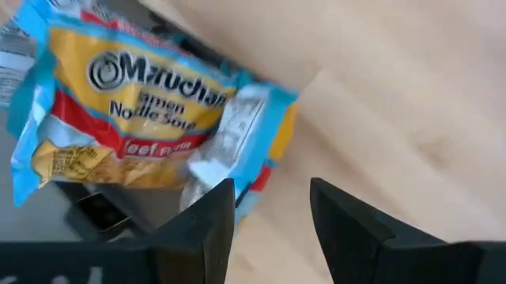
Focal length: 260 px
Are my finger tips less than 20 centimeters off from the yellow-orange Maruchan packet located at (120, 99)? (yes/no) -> yes
